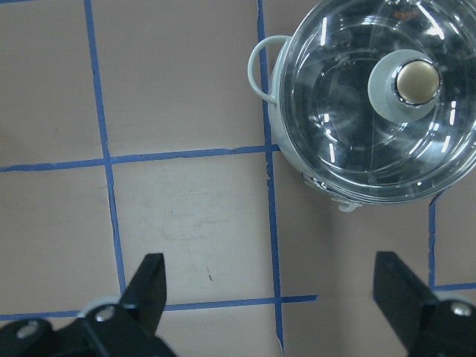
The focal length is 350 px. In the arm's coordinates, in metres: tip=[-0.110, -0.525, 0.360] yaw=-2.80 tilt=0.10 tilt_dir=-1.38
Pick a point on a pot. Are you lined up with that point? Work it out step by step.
Pot: pixel (370, 98)
Where the gripper would land: (254, 176)
Error right in the image ≈ 0.111 m
Error up in the image ≈ 0.093 m
Image right, in the arm's axes = (cos(yaw), sin(yaw)) = (cos(-2.80), sin(-2.80)) = (-0.942, -0.335)
Image up, in the arm's axes = (-sin(yaw), cos(yaw)) = (0.335, -0.942)
Move = error right * image right + error up * image up = 0.111 * (-0.942, -0.335) + 0.093 * (0.335, -0.942) = (-0.073, -0.125) m
New position = tip + move = (-0.110, -0.525) + (-0.073, -0.125) = (-0.183, -0.650) m
Length of the move = sqrt((-0.073)^2 + (-0.125)^2) = 0.145 m
Lined up (within 0.02 m)? 0.145 >= 0.02, so no
